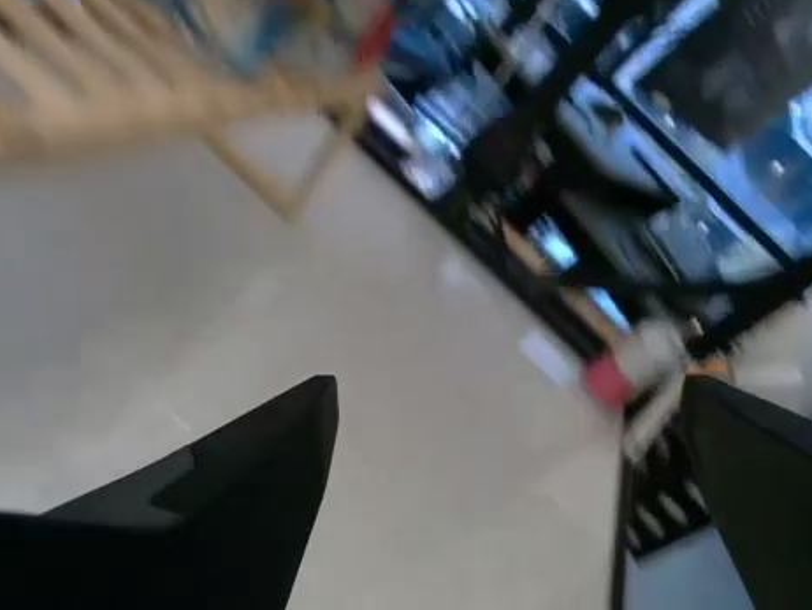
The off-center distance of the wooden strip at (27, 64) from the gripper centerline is 7.2 in to the left.
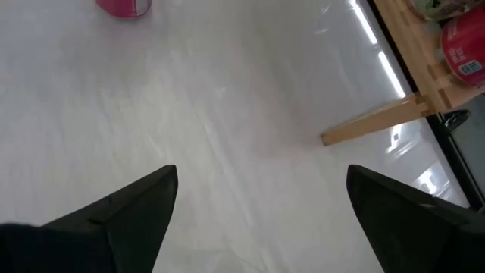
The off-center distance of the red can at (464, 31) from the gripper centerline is 6.8 in to the right.
